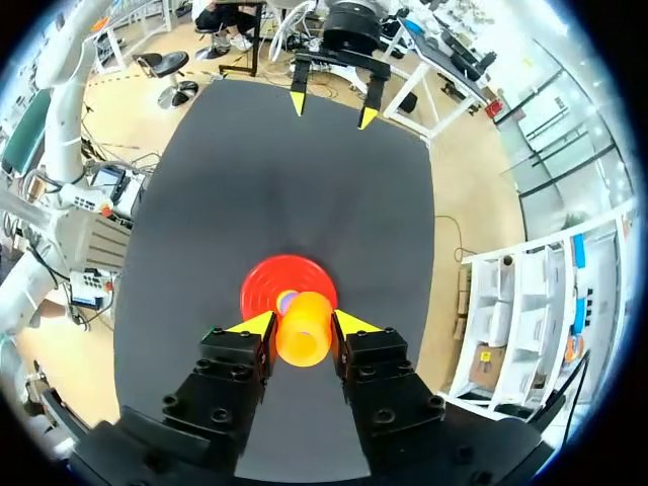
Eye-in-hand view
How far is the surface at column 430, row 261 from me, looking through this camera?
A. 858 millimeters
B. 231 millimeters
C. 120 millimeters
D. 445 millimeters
D. 445 millimeters

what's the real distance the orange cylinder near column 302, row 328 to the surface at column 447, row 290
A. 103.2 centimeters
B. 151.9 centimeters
B. 151.9 centimeters

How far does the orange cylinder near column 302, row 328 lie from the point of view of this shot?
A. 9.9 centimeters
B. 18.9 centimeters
A. 9.9 centimeters

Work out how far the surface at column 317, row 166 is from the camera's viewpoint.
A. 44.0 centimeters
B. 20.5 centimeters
A. 44.0 centimeters

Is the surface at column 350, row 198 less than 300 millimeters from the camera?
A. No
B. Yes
A. No

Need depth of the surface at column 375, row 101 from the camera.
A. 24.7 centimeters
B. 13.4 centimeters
A. 24.7 centimeters

